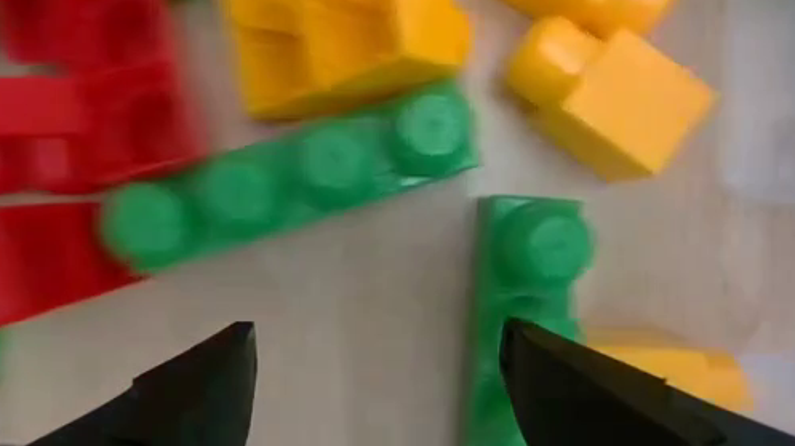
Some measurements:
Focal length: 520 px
<question>Suppose the image is mirrored top-to-bottom; is the yellow block @ (621,104) then positioned lower in it than the long green studded plastic brick @ (269,187)?</question>
<answer>Yes</answer>
<question>The yellow block @ (621,104) sits toward which compass direction, west or east, if this photo was taken with the camera level and looking south?</question>
<answer>West</answer>
<question>If someone accidentally deleted half the image and the yellow block @ (621,104) vanished, which half went, left or right?</question>
<answer>Right</answer>
<question>Trimming the image upward from its lower edge, which of the long green studded plastic brick @ (269,187) or the yellow block @ (621,104) is the first to be trimmed off?</question>
<answer>The long green studded plastic brick</answer>
